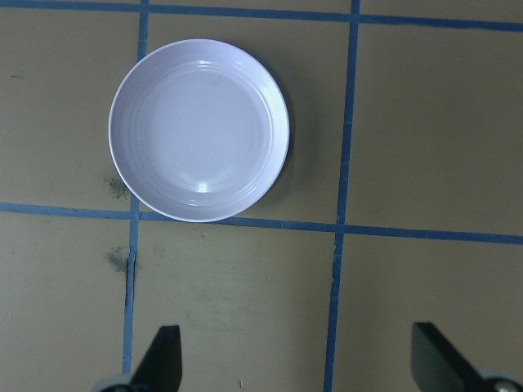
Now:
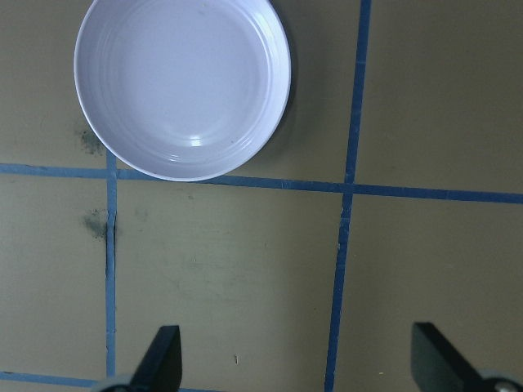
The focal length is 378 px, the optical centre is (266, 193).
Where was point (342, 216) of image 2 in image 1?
[335, 252]
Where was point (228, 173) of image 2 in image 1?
[235, 215]
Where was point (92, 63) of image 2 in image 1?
[123, 123]
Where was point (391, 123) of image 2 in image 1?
[375, 173]
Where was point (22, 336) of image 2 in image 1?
[45, 363]
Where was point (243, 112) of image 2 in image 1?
[249, 163]
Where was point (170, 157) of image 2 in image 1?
[185, 201]
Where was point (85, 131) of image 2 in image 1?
[113, 179]
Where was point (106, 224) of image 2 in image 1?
[127, 260]
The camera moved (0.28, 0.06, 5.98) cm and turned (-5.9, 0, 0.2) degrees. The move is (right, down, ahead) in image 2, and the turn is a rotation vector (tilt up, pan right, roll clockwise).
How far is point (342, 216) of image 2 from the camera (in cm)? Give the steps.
In image 1: (335, 252)
Lens distortion: small
With the camera's turn undone = (335, 252) rotated by (5.9, 0, -0.2) degrees = (334, 212)
Parallax in x = 334 − 342 = -8 px, too small to triangulate
Depth by eye ≈ 38.3 cm
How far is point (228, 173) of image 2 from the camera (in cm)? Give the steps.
In image 1: (235, 215)
Lens distortion: small
With the camera's turn undone = (235, 215) rotated by (5.9, 0, -0.2) degrees = (235, 176)
Parallax in x = 235 − 228 = 7 px, too small to triangulate
Depth by eye ≈ 38.1 cm
